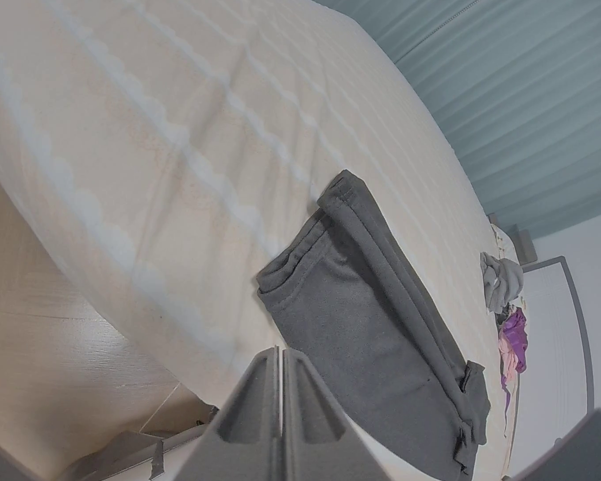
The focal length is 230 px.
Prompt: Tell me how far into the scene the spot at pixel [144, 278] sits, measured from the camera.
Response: That's 11.1 cm.

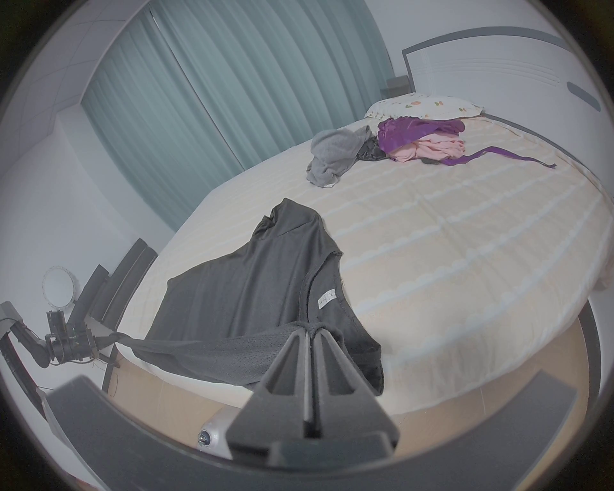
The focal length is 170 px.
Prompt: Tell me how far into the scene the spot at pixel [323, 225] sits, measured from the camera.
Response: That's 35.6 cm.

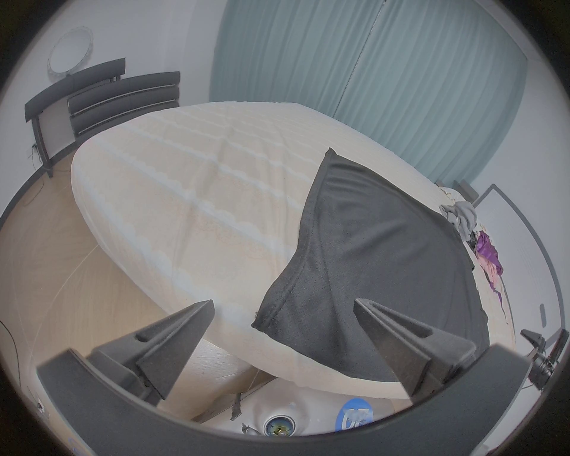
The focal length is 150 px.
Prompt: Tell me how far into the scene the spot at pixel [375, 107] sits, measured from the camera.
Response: That's 107.9 cm.

